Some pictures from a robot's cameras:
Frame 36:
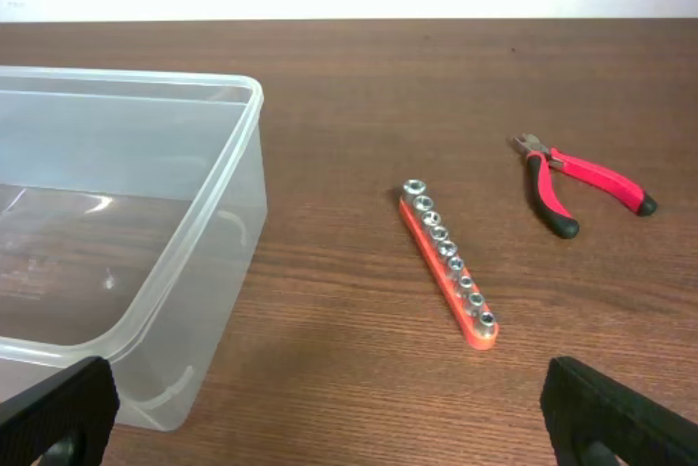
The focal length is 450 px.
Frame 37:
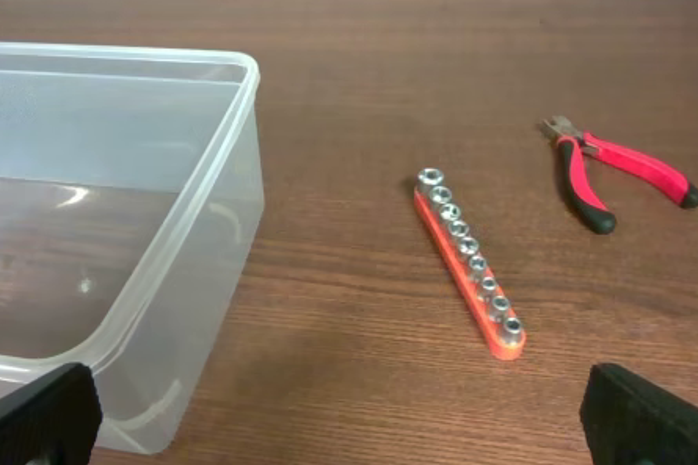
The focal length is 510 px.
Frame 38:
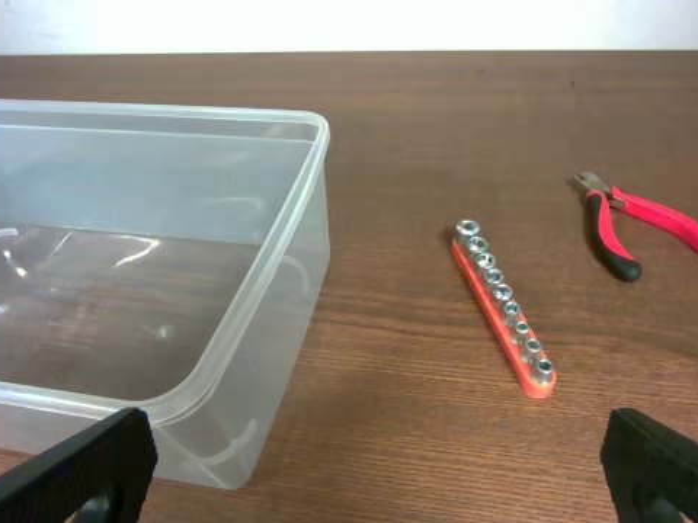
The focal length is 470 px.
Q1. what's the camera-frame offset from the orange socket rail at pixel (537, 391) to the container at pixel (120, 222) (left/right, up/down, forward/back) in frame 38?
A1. left 10.8 inches, up 3.7 inches, forward 4.5 inches

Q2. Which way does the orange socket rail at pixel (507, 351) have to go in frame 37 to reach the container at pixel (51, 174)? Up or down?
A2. up

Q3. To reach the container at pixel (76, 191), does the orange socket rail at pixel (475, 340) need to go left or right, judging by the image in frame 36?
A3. left

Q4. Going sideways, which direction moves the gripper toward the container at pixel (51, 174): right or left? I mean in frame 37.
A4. left

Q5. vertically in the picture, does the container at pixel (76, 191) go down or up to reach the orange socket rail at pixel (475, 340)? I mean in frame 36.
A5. down

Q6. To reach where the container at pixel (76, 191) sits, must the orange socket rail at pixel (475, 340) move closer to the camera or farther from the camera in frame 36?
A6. farther

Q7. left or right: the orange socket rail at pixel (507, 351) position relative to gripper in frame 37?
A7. right

